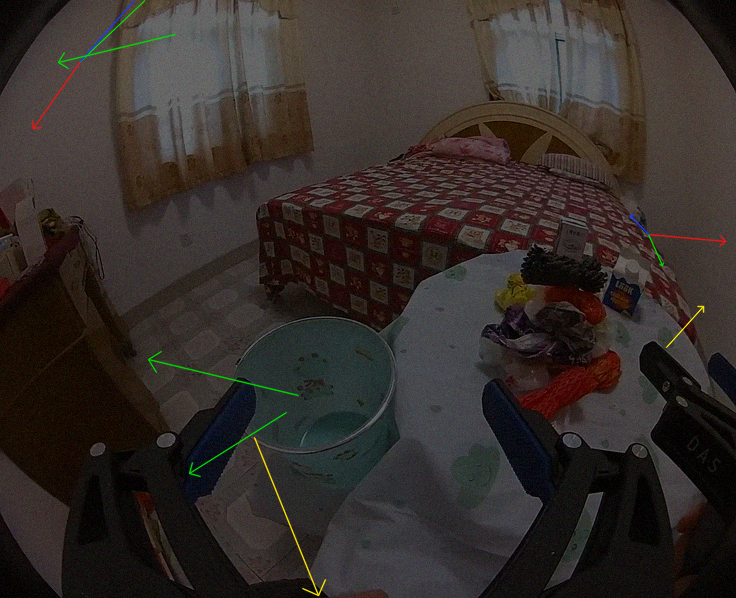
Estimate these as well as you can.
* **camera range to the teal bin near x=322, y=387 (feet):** 1.6
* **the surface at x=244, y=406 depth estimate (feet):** 0.3
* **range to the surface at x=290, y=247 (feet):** 3.9
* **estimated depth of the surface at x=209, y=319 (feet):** 4.8
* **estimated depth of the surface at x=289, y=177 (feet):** 7.0
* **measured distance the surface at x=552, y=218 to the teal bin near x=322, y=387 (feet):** 2.8
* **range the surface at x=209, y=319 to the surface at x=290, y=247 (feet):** 2.3
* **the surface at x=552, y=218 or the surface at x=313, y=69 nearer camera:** surface at x=552, y=218
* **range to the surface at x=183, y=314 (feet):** 5.0
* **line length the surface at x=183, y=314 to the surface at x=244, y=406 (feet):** 5.9
